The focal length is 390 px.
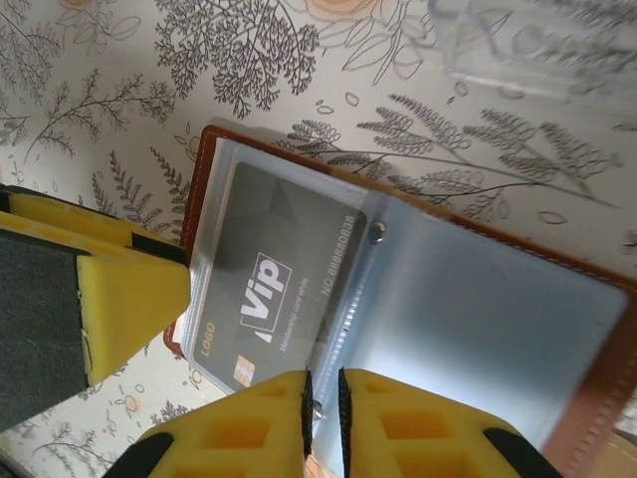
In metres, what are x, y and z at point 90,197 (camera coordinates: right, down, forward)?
(-0.122, -0.022, 0.203)

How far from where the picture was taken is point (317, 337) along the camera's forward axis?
0.13 metres

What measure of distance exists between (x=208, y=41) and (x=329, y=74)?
0.190ft

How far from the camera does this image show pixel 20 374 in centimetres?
9.3

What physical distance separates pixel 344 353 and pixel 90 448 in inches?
7.97

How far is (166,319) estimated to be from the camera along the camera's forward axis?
12.0cm

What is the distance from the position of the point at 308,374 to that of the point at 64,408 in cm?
23.5

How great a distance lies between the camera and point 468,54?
11.1cm

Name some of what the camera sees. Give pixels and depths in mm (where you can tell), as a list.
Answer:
- clear plastic tray [537,50]
- small metal stud [376,234]: 122 mm
- clear plastic sleeve [478,329]

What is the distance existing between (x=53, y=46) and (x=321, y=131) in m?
0.17

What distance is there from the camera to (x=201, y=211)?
160 mm

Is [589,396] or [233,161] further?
[233,161]

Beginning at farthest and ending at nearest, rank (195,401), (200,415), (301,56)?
(195,401)
(301,56)
(200,415)

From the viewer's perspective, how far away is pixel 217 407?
7.1cm

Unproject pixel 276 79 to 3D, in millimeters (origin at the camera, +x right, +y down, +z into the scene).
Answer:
(-17, -58, 141)

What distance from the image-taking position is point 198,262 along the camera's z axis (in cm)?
15.8

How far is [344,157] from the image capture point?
13.2 cm

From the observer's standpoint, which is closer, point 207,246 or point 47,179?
point 207,246
